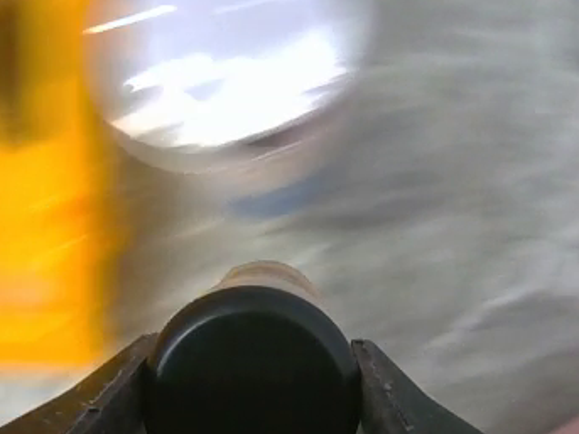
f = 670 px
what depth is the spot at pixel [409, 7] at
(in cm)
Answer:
32.2 centimeters
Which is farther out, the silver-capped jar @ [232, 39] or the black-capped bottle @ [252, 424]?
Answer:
the silver-capped jar
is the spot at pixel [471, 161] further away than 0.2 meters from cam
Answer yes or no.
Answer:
yes
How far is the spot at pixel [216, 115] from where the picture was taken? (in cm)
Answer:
15.7 centimeters
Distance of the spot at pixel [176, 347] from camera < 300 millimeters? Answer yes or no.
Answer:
yes
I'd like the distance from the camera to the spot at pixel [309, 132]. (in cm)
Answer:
16.8 centimeters
